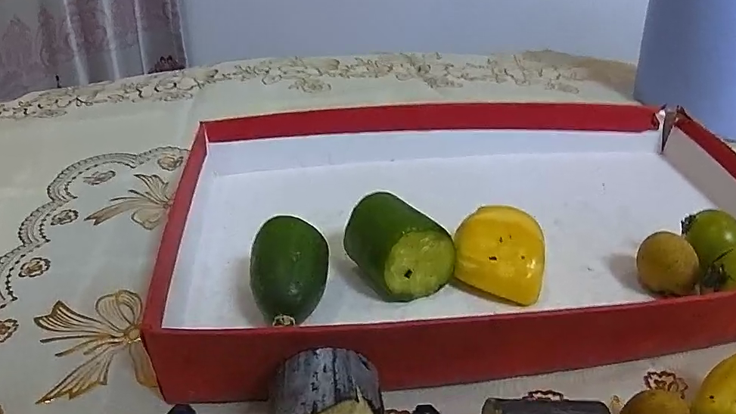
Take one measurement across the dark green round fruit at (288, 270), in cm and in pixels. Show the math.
Actual size ≈ 2.9 cm
Edges: (249, 270), (327, 270)
Apparent size = 327 - 249 = 78 px
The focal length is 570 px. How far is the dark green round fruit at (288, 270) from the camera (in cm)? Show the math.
Distance from the camera = focal length · actual size / apparent size = 570 · 2.9 / 78 = 21.2 cm
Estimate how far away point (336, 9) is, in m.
1.097
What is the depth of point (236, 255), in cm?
26.2
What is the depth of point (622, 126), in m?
0.328
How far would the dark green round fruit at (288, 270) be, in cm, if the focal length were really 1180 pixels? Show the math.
Distance from the camera = focal length · actual size / apparent size = 1180 · 2.9 / 78 = 43.9 cm
